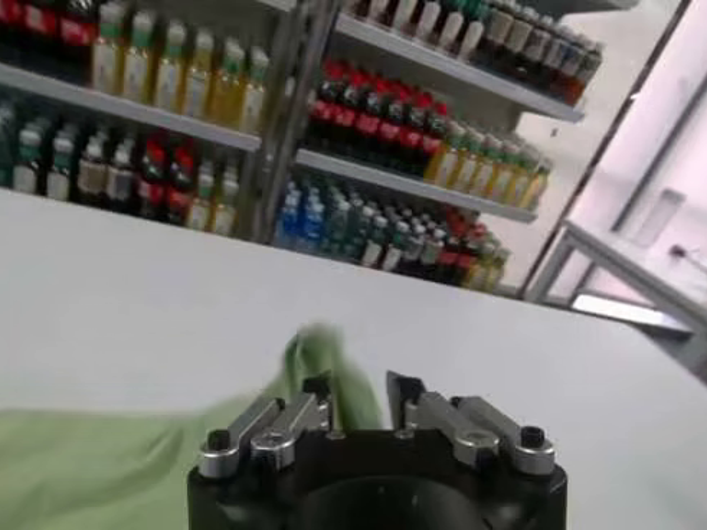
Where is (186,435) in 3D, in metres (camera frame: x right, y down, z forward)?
(-0.105, 0.107, 0.290)

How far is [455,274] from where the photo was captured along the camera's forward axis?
170.9cm

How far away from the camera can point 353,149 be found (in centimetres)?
142.4

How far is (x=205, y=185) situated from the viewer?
4.346 ft

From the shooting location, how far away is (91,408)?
11.09 inches

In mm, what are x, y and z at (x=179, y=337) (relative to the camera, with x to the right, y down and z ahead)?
(-139, 58, 369)

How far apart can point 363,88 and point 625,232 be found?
2.01m

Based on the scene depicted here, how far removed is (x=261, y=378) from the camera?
365 millimetres

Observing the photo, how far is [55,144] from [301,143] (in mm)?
631

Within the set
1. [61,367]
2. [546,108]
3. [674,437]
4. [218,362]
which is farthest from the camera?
[546,108]

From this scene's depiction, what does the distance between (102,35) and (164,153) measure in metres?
0.32

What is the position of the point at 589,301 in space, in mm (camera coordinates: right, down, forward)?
(1408, 220, 2897)

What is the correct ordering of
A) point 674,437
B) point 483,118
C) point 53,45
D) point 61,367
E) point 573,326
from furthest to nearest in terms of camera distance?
point 483,118
point 53,45
point 573,326
point 674,437
point 61,367

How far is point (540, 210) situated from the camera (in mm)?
1735

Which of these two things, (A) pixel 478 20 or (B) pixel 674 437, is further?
(A) pixel 478 20

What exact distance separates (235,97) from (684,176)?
2.49 meters

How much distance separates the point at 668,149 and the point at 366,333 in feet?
8.64

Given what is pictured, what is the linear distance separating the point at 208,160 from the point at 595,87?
4.177ft

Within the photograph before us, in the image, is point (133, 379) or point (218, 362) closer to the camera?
point (133, 379)

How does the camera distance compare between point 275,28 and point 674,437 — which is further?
point 275,28

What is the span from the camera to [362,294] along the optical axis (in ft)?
1.78

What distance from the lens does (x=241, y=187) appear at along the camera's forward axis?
136.7 centimetres

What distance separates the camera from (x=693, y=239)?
9.362ft
